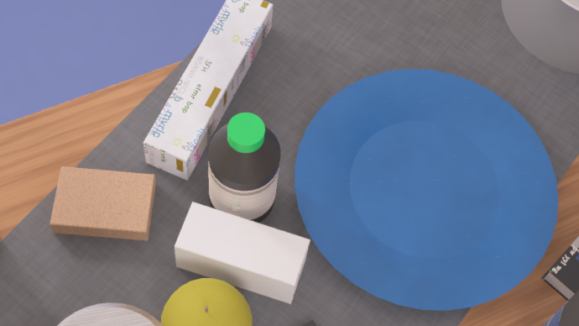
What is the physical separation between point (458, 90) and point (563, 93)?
0.112m

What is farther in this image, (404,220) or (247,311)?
(404,220)

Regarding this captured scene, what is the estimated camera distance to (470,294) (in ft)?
2.763

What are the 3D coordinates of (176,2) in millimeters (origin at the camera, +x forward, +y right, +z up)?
(2071, -243, 346)

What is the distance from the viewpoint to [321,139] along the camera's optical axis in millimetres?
902

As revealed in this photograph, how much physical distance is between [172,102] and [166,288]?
169 mm

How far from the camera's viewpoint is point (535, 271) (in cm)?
87.1

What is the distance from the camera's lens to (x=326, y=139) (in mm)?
903

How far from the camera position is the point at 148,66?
1.993 meters

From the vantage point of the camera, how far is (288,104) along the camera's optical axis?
0.931 metres

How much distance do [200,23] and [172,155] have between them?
1234 mm

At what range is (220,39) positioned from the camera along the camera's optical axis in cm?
91.1

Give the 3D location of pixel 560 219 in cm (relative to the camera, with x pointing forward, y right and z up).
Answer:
(89.6, 25.4, -5.3)

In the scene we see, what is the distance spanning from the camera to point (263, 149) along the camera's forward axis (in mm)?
782

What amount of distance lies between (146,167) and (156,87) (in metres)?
0.086

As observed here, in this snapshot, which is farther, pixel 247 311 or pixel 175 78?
pixel 175 78
